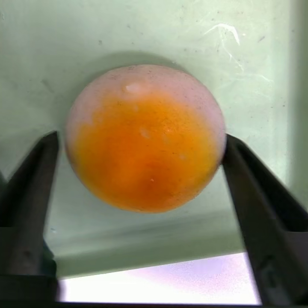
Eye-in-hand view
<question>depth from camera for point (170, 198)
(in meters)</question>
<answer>About 0.108m.</answer>
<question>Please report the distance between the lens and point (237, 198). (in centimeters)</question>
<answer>About 10.3cm.</answer>
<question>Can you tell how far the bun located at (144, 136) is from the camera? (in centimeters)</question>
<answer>About 9.1cm.</answer>
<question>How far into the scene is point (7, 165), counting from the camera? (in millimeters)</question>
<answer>About 137mm.</answer>
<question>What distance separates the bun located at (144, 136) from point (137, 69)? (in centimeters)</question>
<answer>About 2.5cm.</answer>
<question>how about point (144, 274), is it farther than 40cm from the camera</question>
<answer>No.</answer>
